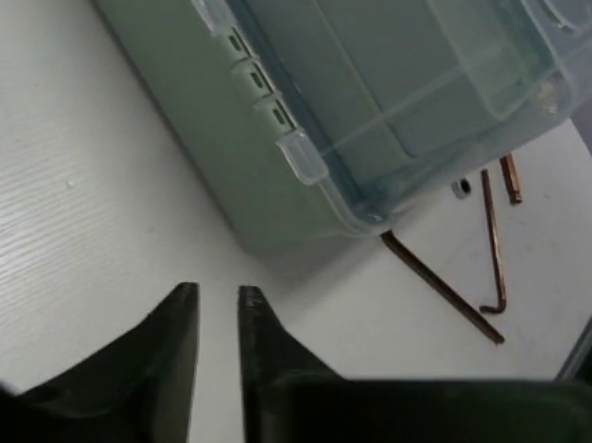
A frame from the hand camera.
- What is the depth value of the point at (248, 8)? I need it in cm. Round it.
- From the lens, the point at (248, 8) is about 26 centimeters away.
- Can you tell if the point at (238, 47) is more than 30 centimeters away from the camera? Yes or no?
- no
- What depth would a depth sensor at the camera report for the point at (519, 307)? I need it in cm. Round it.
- The camera is separated from the point at (519, 307) by 53 centimeters.
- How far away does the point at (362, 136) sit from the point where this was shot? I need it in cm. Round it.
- The camera depth at the point at (362, 136) is 25 centimeters.
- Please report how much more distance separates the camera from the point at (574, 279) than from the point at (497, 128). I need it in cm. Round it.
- Relative to the camera, the point at (574, 279) is deeper than the point at (497, 128) by 38 centimeters.
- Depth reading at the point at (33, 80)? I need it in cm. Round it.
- Measured from the camera, the point at (33, 80) is 30 centimeters away.
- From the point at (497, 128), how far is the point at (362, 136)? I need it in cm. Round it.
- The point at (497, 128) and the point at (362, 136) sit about 6 centimeters from each other.
